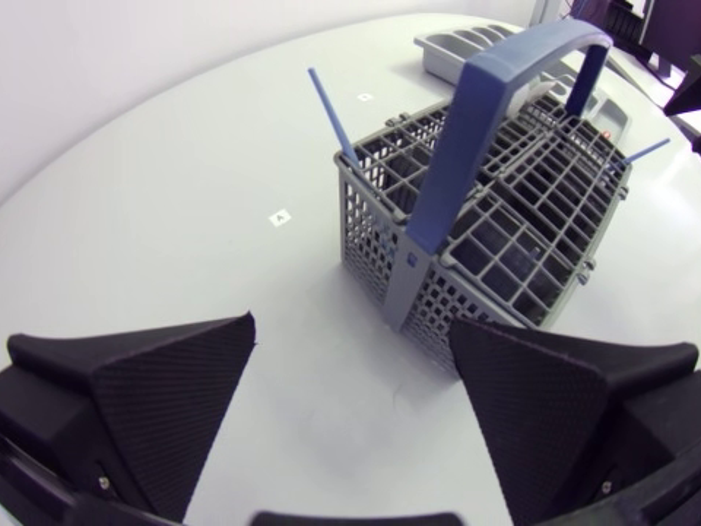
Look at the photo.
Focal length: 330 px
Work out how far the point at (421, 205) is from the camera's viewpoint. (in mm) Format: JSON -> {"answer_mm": 138}
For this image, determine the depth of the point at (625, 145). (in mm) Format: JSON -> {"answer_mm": 415}
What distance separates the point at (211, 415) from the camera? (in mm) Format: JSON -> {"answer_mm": 77}
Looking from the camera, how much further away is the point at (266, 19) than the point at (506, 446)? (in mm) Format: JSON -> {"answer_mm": 412}
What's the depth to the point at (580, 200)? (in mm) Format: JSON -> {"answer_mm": 173}
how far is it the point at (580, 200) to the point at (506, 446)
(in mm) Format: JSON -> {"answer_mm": 175}
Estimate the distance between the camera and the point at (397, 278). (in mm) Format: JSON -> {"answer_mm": 190}
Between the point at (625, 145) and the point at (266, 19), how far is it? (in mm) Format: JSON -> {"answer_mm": 704}
